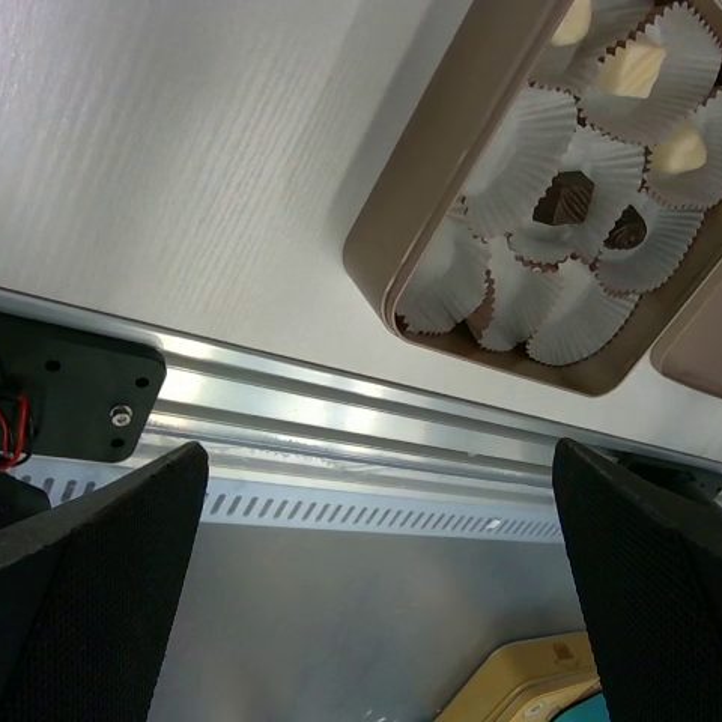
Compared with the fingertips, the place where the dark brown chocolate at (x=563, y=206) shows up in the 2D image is higher.
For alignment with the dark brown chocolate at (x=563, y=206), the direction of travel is right.
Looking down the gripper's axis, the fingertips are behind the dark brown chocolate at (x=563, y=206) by 19 cm.
